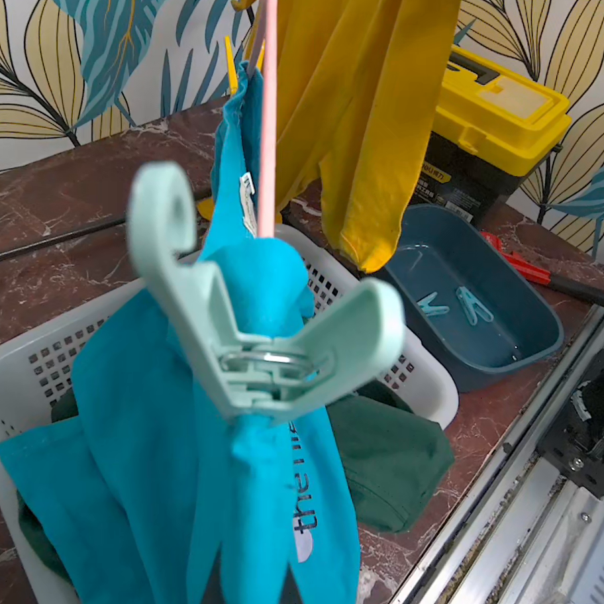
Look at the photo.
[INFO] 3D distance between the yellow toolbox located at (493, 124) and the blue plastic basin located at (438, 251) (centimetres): 16.9
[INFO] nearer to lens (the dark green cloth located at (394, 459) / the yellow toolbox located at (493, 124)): dark green cloth
